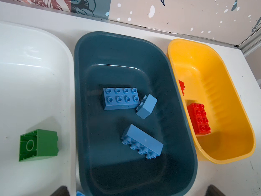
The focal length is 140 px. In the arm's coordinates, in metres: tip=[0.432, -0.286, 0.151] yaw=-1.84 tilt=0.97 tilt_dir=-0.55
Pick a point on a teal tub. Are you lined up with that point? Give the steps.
Teal tub: at (123, 53)
Spot straight below the gripper: (100, 188)
Gap right in the image ≈ 0.014 m
Gap up in the image ≈ 0.215 m
Image right, in the arm's axes = (cos(yaw), sin(yaw)) = (cos(-1.84), sin(-1.84)) = (-0.266, -0.964)
Image up, in the arm's axes = (-sin(yaw), cos(yaw)) = (0.964, -0.266)
Move = gap right × image right + gap up × image up = 0.014 × (-0.266, -0.964) + 0.215 × (0.964, -0.266) = (0.204, -0.071) m
Goal = tip + move = (0.432, -0.286) + (0.204, -0.071) = (0.636, -0.357) m
Length of the move = √(0.204² + (-0.071)²) = 0.216 m
Lined up (within 0.02 m)? 0.216 ≥ 0.02, so no
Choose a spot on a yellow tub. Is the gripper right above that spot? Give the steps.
Yellow tub: at (218, 80)
Spot straight below the gripper: (100, 188)
Gap right in the image ≈ 0.256 m
Gap up in the image ≈ 0.217 m
Image right, in the arm's axes = (cos(yaw), sin(yaw)) = (cos(-1.84), sin(-1.84)) = (-0.266, -0.964)
Image up, in the arm's axes = (-sin(yaw), cos(yaw)) = (0.964, -0.266)
Move = gap right × image right + gap up × image up = 0.256 × (-0.266, -0.964) + 0.217 × (0.964, -0.266) = (0.141, -0.305) m
Goal = tip + move = (0.432, -0.286) + (0.141, -0.305) = (0.573, -0.591) m
Length of the move = √(0.141² + (-0.305)²) = 0.336 m
Lined up (within 0.02 m)? 0.336 ≥ 0.02, so no
